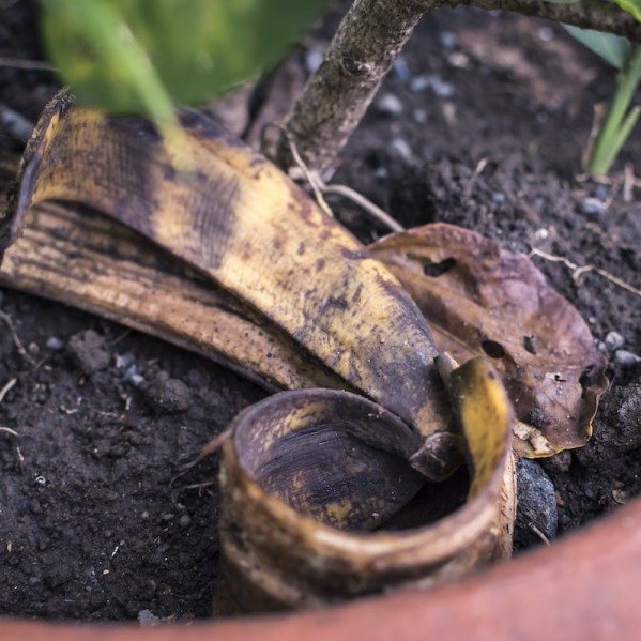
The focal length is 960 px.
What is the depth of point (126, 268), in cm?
23.0
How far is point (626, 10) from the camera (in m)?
0.187
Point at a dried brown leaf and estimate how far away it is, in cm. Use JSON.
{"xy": [504, 329], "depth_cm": 22.2}
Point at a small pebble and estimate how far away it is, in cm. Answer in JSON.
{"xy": [535, 502], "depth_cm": 20.7}
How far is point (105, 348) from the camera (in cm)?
23.4
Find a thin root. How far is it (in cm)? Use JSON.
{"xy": [620, 283], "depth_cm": 24.7}
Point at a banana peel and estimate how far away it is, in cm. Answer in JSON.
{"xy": [246, 253], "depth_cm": 21.9}
